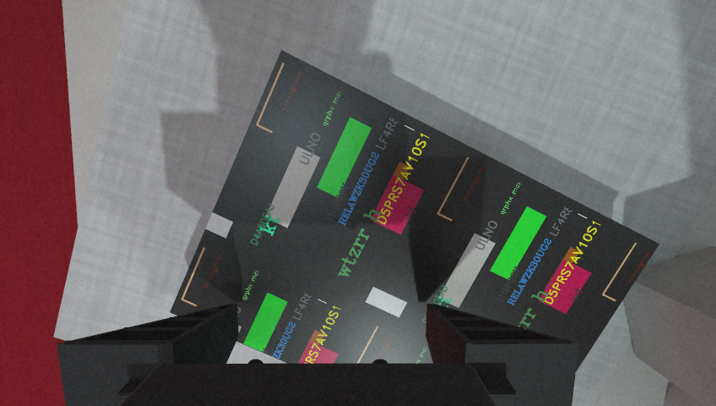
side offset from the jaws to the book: right by 28 millimetres
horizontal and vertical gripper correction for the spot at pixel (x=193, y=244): left by 79 millimetres and up by 24 millimetres
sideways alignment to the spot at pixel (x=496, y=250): right by 77 millimetres
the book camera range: 149 millimetres
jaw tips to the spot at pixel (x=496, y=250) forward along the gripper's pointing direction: 12 millimetres
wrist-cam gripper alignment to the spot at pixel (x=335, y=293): right by 1 millimetre and up by 7 millimetres
